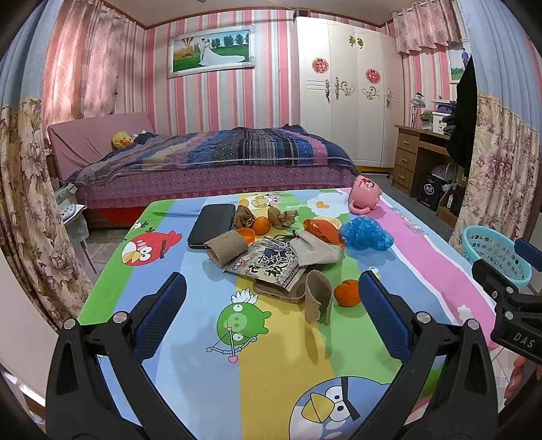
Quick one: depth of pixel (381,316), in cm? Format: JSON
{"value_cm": 7.3}
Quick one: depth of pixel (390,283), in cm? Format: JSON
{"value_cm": 27.0}
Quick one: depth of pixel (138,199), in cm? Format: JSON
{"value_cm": 118.8}
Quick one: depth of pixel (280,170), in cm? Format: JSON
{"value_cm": 118.8}
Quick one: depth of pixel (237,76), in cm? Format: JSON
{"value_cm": 253.2}
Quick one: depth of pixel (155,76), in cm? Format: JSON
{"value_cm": 234.0}
